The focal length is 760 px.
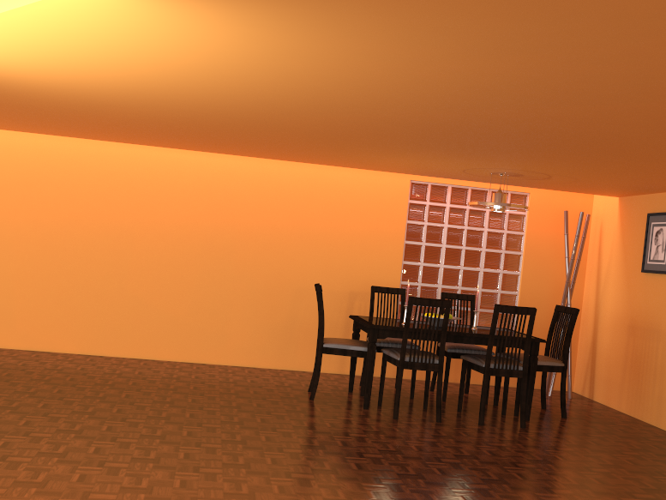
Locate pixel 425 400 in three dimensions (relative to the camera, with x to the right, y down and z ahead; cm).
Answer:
(65, 105, 533)

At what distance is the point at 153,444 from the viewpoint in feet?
12.2

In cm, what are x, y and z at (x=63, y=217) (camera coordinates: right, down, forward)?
(-220, -27, 613)

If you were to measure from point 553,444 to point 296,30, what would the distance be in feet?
10.7

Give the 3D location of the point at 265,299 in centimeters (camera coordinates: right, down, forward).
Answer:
(-57, 42, 640)

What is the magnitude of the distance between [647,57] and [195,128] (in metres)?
2.94

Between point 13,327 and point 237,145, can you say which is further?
point 13,327

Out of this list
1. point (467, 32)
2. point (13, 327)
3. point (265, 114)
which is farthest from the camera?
point (13, 327)

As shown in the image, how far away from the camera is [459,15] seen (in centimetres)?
211

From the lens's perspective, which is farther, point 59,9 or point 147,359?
point 147,359

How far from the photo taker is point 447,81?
2.88 m

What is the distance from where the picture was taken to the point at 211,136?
499 centimetres

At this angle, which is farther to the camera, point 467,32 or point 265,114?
point 265,114

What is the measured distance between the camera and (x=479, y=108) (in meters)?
3.33

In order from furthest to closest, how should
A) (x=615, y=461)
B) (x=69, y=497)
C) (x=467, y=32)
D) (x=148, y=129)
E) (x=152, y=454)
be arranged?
(x=148, y=129)
(x=615, y=461)
(x=152, y=454)
(x=69, y=497)
(x=467, y=32)

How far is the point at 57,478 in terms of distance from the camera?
10.1ft

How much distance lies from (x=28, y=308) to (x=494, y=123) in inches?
166

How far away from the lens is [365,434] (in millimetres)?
4402

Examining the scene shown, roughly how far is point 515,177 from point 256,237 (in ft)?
7.04

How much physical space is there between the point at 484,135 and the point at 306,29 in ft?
6.02

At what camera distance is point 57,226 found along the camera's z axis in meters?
6.13

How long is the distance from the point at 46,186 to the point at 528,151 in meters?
3.84

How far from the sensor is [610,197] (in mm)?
6554
